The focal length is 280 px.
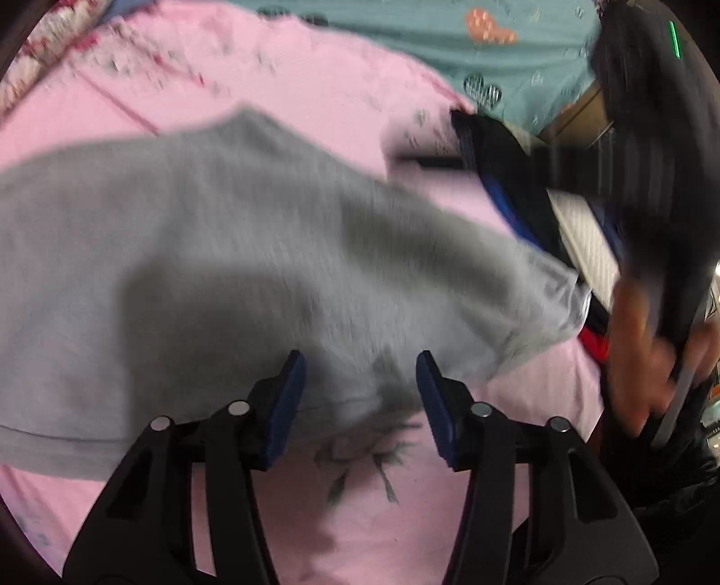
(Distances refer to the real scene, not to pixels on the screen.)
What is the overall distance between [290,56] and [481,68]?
548 mm

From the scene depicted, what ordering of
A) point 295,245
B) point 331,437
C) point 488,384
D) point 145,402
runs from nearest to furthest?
point 145,402 → point 331,437 → point 295,245 → point 488,384

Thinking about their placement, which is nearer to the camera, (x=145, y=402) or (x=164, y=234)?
(x=145, y=402)

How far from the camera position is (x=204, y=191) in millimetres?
150

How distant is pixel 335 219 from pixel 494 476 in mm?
174

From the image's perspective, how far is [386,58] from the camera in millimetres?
418

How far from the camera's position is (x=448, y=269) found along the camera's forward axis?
0.699ft

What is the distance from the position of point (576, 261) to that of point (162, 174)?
763mm

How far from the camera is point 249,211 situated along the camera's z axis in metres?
0.161

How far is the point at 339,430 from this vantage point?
126mm

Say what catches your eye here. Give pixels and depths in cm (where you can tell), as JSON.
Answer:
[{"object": "dark garment", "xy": [504, 179]}, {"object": "pink sheet", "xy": [314, 90], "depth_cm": 28.7}]

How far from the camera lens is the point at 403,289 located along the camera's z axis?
7.43 inches

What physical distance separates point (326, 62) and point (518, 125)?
2.374 feet

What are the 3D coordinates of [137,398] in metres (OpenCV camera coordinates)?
(-0.099, 0.050, 0.086)

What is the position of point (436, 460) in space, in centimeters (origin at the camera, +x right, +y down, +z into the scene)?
(4.7, 10.6, 14.1)

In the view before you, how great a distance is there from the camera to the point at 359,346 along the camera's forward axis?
0.153 meters

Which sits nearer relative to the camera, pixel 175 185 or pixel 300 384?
pixel 300 384

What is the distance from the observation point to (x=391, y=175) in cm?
28.4
